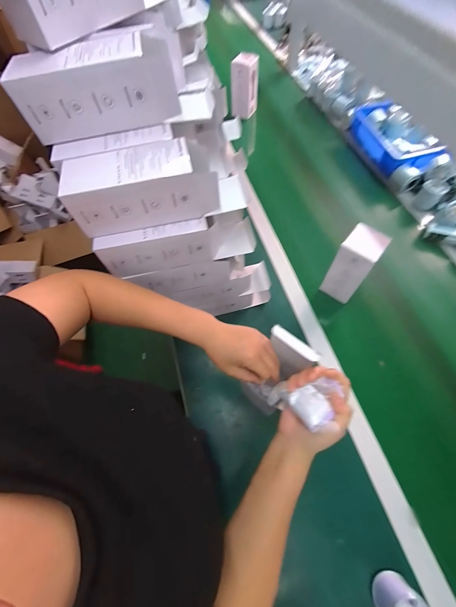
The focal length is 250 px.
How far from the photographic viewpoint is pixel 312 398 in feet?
1.00

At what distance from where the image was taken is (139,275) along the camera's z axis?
16.50 inches

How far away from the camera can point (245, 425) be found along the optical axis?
492 millimetres

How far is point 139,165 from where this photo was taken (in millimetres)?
319

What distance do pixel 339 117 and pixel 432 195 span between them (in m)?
0.50

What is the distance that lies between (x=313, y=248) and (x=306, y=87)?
0.72 m

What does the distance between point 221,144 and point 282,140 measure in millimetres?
761

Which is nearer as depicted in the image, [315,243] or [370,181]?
[370,181]

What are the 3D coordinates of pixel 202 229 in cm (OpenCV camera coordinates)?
(-3.7, -10.6, 36.6)

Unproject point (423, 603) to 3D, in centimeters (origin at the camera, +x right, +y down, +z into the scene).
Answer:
(26.4, 40.7, 33.7)

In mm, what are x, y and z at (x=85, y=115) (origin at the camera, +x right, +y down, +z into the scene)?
(-182, -239, 328)

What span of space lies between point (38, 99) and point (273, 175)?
89.8 cm

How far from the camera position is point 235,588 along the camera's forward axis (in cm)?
24.6

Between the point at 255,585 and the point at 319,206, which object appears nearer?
the point at 255,585

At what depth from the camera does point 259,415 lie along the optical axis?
1.627 feet

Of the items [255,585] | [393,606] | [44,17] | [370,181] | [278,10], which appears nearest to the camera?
[255,585]

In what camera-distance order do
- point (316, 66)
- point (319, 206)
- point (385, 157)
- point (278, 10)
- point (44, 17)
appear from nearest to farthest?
point (44, 17)
point (385, 157)
point (319, 206)
point (316, 66)
point (278, 10)

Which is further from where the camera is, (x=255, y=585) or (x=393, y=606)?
(x=393, y=606)

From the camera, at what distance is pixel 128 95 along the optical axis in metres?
0.32

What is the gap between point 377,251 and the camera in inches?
19.10

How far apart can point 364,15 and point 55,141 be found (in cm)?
40.1

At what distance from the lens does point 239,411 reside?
510 millimetres

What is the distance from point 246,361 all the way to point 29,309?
0.24 meters
